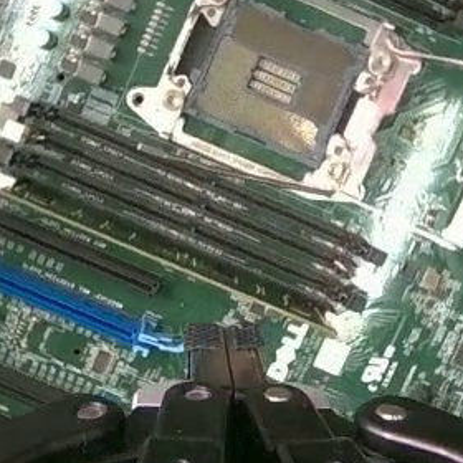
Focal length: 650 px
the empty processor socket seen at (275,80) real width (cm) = 5.9
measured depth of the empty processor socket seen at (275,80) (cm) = 26.1
